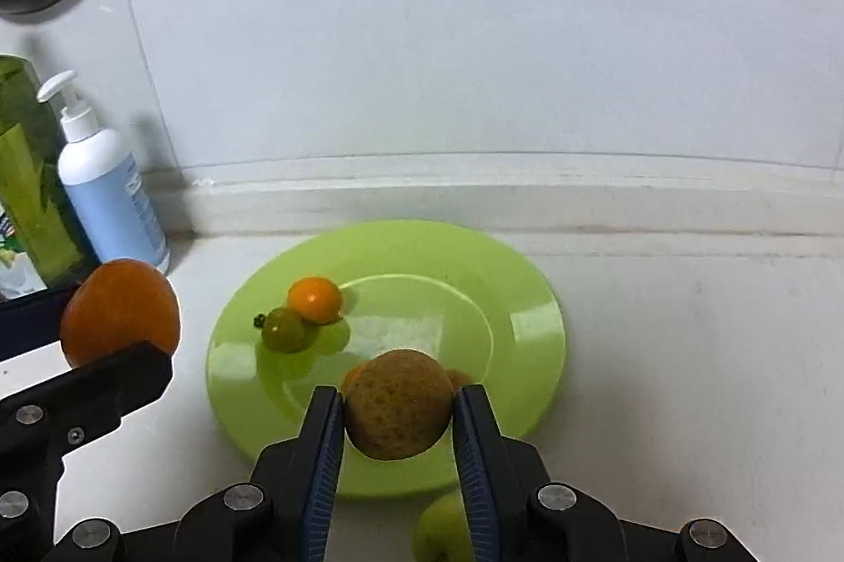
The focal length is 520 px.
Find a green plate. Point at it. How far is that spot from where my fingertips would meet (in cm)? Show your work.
Where the fingertips would meet: pixel (401, 403), depth ≈ 12.9 cm
Green plate: pixel (448, 292), depth ≈ 34.5 cm
Ahead = object depth - fingertip depth = 34.5 - 12.9 = 21.6 cm
Right of the fingertips ≈ 3.3 cm
Down from the fingertips ≈ -1.6 cm
Straight-line distance = √(ahead² + right² + down²) = √(21.6² + 3.3² + (-1.6)²) = 21.9 cm
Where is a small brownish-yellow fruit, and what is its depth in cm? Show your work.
Pixel: (397, 404)
Edge pixels: (399, 349), (399, 459)
Span in the image = 459 - 349 = 110 px
Actual span ≈ 2.6 cm
Depth = focal length × actual span / span in the image = 520 × 2.6 / 110 = 12.3 cm
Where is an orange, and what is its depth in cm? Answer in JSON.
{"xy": [123, 303], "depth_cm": 13.5}
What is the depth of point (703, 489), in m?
0.215
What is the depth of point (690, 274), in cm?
34.0
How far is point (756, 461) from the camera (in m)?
0.220
